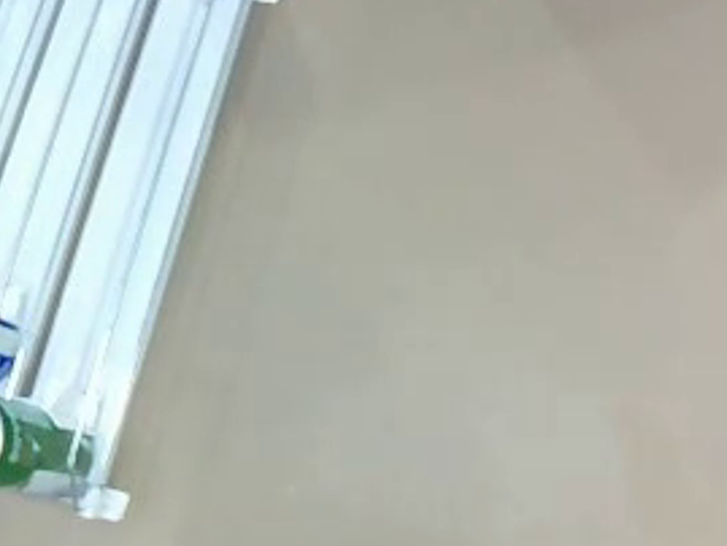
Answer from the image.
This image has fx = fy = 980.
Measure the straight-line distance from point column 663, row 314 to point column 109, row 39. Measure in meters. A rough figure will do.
0.41 m.
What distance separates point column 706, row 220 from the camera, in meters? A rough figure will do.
0.59 m.
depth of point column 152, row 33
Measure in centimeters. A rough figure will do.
66 cm.
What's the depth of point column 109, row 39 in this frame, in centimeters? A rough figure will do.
66 cm.
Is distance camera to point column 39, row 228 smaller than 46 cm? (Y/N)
N.
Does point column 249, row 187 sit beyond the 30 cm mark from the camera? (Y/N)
Y.
